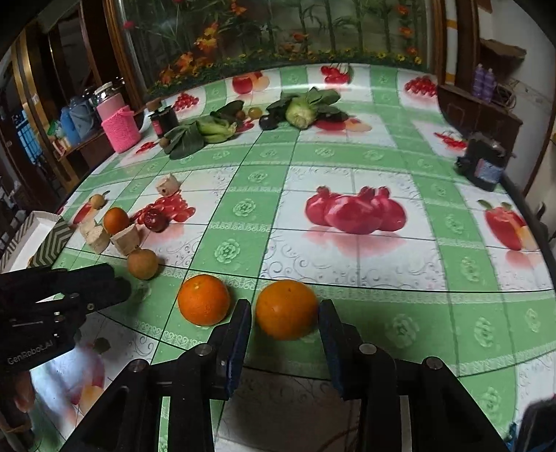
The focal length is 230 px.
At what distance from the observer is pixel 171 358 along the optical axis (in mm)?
115

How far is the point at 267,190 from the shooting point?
0.22 meters

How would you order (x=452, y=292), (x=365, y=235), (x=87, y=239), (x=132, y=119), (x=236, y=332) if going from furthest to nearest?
(x=132, y=119) > (x=87, y=239) > (x=365, y=235) > (x=452, y=292) > (x=236, y=332)

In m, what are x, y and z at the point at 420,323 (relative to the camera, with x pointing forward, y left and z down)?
(0.110, -0.089, 0.058)

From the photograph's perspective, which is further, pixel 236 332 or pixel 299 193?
pixel 299 193

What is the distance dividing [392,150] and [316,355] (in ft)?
0.83

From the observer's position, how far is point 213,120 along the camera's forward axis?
0.32m

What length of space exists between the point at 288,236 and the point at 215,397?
0.420 feet

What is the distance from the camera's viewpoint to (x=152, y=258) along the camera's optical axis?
15.7cm

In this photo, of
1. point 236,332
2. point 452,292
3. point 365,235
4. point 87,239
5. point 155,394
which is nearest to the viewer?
point 155,394

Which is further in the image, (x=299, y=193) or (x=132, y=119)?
(x=132, y=119)

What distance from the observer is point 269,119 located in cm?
32.1

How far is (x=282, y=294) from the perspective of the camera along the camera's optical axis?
11.0 centimetres

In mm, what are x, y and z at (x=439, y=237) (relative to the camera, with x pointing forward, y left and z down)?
(152, -132, 6)

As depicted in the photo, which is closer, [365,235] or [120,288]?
[120,288]

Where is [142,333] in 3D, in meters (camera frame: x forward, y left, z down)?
(0.129, 0.099, 0.075)

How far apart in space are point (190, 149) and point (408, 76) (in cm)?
45.4

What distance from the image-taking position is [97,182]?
0.35m

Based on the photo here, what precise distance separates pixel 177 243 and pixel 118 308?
0.08 meters

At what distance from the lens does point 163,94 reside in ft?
3.61

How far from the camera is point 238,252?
6.65 inches

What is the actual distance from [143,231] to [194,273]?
0.311ft

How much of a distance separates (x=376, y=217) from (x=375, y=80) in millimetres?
385
